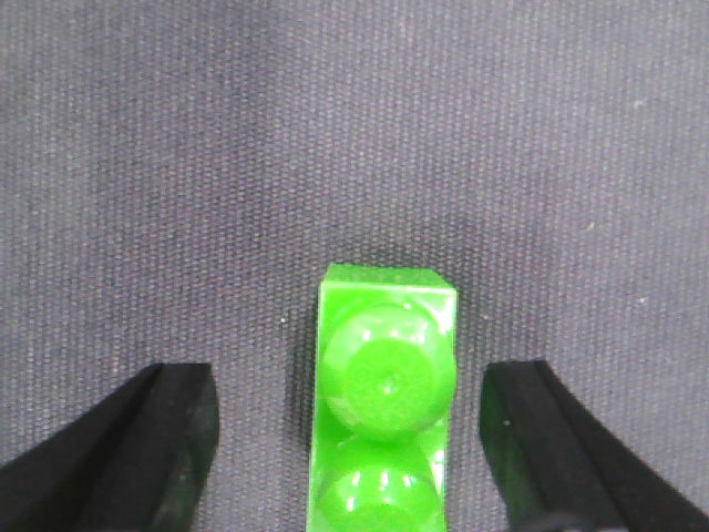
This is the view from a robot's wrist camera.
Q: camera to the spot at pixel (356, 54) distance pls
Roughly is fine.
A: 15 centimeters
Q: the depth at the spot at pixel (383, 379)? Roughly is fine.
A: 11 centimeters
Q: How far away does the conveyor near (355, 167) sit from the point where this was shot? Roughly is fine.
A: 15 centimeters
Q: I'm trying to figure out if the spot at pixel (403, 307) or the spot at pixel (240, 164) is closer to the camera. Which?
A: The spot at pixel (403, 307)
